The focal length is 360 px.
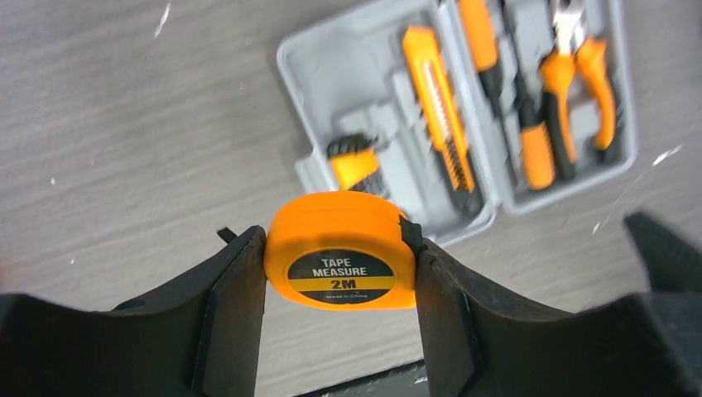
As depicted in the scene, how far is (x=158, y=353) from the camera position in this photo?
2.21 inches

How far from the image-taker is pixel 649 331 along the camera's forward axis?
1.36 inches

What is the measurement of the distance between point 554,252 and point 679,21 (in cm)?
22.0

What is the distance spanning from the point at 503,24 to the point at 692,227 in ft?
0.982

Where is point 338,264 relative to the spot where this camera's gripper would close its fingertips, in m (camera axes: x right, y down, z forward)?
(-0.001, 0.004, -0.024)

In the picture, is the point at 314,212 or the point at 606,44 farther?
the point at 606,44

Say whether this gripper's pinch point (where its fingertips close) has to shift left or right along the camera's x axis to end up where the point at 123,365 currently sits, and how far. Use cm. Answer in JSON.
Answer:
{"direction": "left", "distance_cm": 3.0}

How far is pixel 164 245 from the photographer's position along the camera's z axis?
0.315 meters

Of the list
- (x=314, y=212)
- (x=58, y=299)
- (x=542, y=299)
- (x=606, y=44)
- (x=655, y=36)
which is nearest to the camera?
(x=314, y=212)

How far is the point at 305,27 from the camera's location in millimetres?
269

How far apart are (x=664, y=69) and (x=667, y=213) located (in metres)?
0.143

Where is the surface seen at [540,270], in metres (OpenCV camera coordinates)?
(0.193, 0.072, 0.362)

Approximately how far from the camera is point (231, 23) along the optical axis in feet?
0.862

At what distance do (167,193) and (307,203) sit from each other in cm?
22.2

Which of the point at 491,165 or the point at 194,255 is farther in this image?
the point at 194,255

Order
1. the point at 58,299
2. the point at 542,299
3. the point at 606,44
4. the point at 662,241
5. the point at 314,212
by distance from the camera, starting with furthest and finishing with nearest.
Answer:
the point at 542,299 > the point at 58,299 > the point at 606,44 > the point at 662,241 > the point at 314,212

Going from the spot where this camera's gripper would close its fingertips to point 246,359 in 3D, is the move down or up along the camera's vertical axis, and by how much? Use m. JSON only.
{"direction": "down", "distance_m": 0.027}

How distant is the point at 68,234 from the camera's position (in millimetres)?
304

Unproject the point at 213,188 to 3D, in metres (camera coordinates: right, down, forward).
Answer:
(-0.116, -0.009, 0.302)

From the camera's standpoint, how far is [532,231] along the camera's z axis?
0.346 meters

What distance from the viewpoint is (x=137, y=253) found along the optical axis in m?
0.315

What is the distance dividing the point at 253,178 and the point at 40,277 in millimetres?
212

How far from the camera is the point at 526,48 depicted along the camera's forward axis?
0.270 meters

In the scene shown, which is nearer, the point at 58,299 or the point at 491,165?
the point at 491,165

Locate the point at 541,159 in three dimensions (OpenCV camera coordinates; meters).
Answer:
(0.159, -0.033, 0.296)

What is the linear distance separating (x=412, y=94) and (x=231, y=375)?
237mm

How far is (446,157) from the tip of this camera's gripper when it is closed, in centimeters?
17.0
